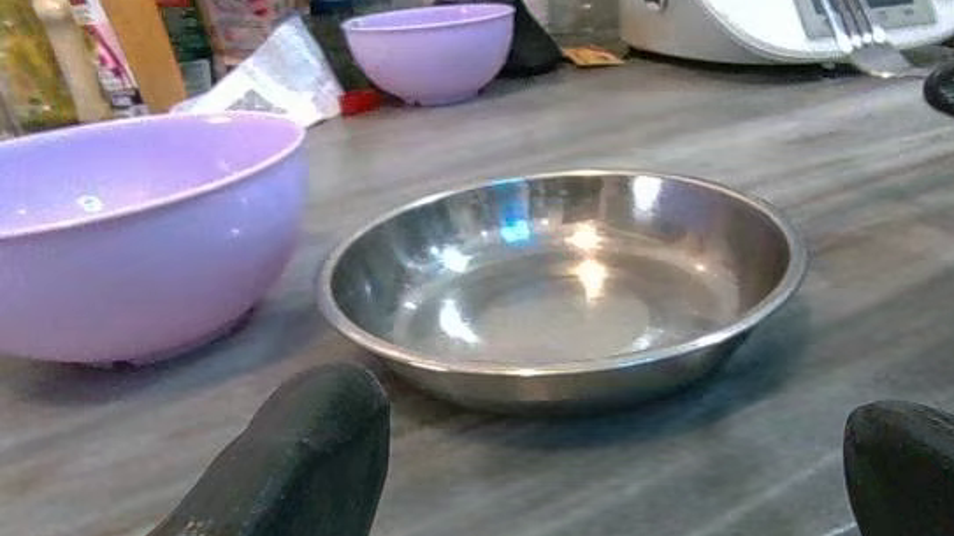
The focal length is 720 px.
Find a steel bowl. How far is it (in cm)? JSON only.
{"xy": [559, 282], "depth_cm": 27.9}
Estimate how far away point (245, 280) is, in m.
0.242
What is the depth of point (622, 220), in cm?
29.3
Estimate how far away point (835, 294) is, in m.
0.263
